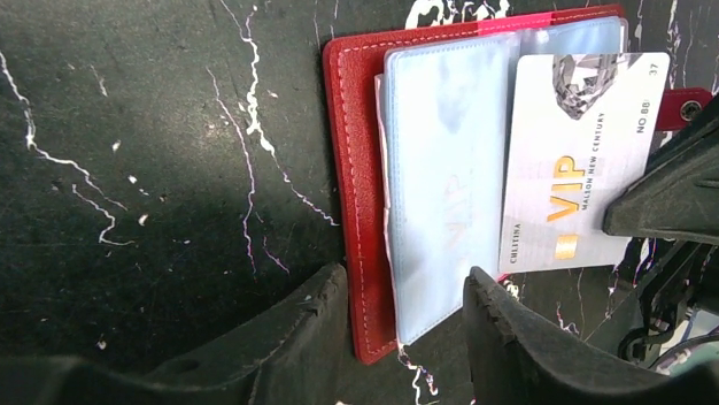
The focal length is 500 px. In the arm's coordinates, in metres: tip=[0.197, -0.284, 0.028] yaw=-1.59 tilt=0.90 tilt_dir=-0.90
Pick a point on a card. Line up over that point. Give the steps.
Card: at (586, 96)
Spot straight below the gripper: (389, 269)
Error right in the picture ≈ 0.071 m
Error up in the picture ≈ 0.048 m
Picture right, in the arm's axes = (cos(yaw), sin(yaw)) = (cos(-1.59), sin(-1.59)) = (-0.019, -1.000)
Picture up, in the arm's axes = (-sin(yaw), cos(yaw)) = (1.000, -0.019)
Move = error right × picture right + error up × picture up = 0.071 × (-0.019, -1.000) + 0.048 × (1.000, -0.019) = (0.047, -0.072) m
Goal = tip + move = (0.197, -0.284) + (0.047, -0.072) = (0.244, -0.356) m
Distance to move = √(0.047² + (-0.072)²) = 0.086 m
Lined up before the move (within 0.02 m)? 0.086 ≥ 0.02, so no
